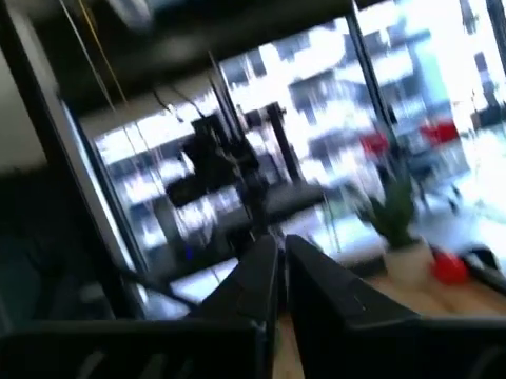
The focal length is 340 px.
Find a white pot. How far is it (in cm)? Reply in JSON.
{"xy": [409, 261], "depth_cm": 71.2}
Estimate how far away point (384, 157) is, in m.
3.131
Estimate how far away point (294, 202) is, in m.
1.221
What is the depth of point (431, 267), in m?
0.702
